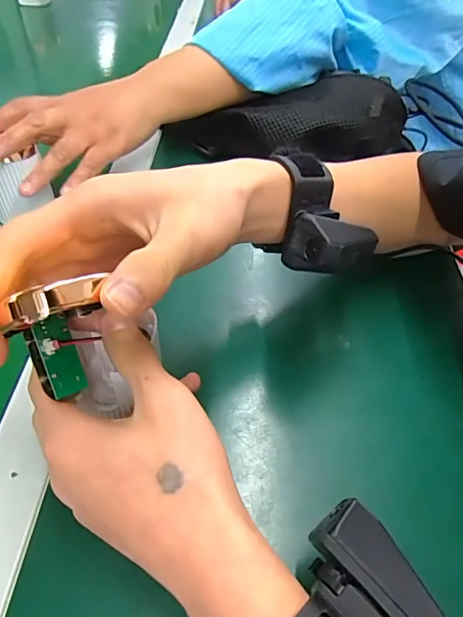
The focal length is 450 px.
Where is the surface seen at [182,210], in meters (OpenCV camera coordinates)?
(-0.024, -0.046, 0.216)

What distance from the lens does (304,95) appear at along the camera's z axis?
1.560ft

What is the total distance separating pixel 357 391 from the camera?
1.010 ft

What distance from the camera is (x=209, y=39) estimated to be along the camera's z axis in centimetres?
43.2

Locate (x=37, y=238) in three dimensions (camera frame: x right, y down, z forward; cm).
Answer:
(-8.5, -3.0, 19.6)

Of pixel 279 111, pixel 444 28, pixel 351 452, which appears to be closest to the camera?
pixel 351 452

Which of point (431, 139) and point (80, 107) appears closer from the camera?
point (80, 107)

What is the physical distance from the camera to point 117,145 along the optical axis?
1.328ft

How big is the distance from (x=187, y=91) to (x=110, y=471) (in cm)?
36.6

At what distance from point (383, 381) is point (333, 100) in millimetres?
305

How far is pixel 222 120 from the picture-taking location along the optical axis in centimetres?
46.4

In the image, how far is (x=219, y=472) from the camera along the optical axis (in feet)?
0.630

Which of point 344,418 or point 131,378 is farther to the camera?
point 344,418

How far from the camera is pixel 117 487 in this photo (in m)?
0.186

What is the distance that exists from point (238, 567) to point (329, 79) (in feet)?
1.553

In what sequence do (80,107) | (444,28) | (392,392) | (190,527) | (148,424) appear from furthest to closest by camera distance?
(444,28), (80,107), (392,392), (148,424), (190,527)

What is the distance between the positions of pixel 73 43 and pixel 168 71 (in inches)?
23.69

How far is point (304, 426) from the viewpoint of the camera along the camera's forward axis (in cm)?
28.7

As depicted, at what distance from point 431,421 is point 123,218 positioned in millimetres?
232

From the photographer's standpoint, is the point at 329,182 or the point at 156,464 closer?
the point at 156,464

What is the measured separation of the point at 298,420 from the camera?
0.290 meters

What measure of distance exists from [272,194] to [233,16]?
10.71 inches

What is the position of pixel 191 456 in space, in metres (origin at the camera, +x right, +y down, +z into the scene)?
(-0.017, 0.065, 0.191)
